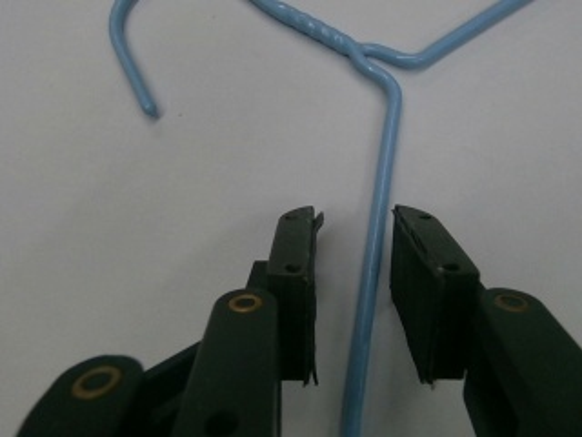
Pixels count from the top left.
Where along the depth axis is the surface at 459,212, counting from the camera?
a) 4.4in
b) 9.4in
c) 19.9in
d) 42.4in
a

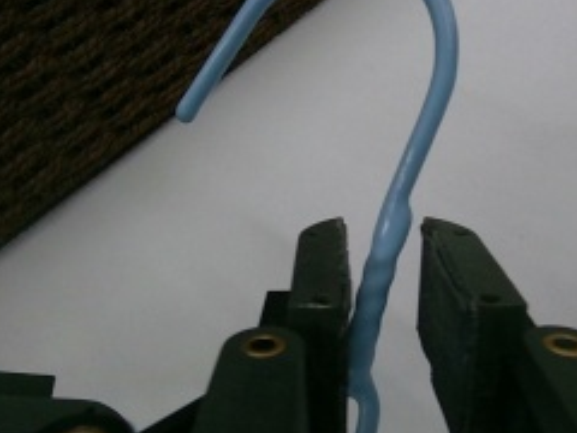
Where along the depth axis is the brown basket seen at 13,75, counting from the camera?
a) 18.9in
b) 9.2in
b

